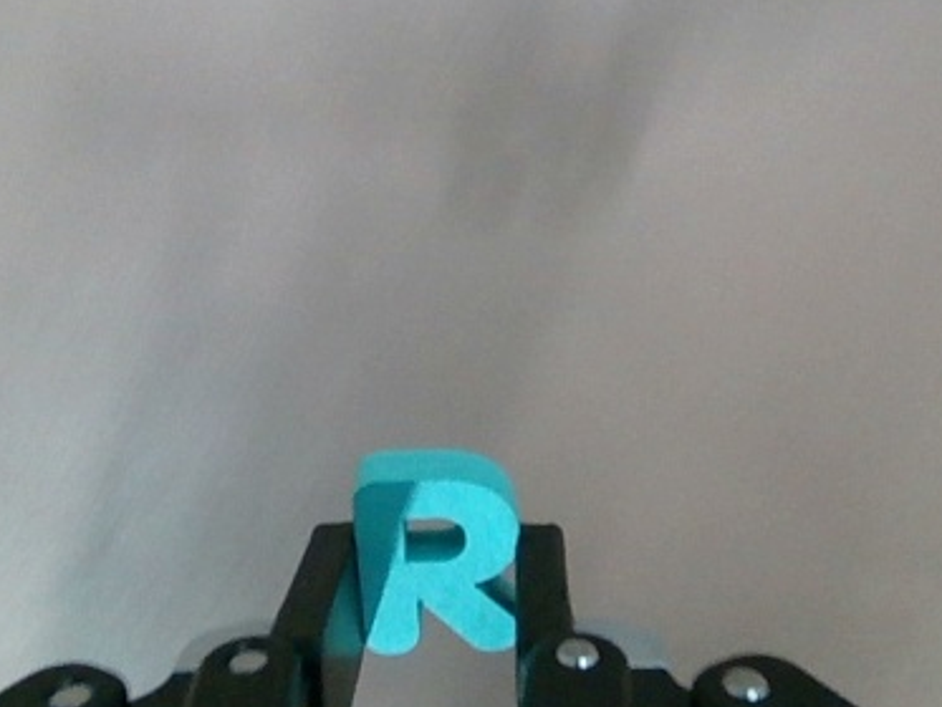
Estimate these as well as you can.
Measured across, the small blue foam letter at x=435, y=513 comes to 23 millimetres.
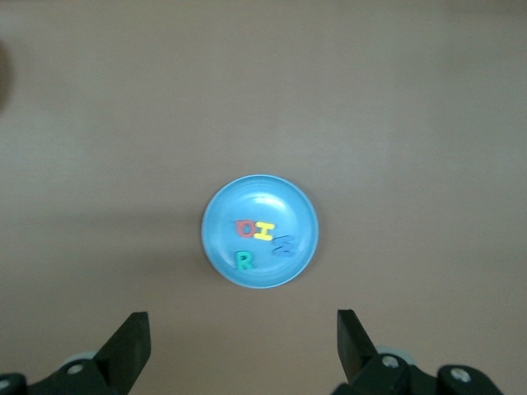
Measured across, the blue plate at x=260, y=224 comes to 200 millimetres.
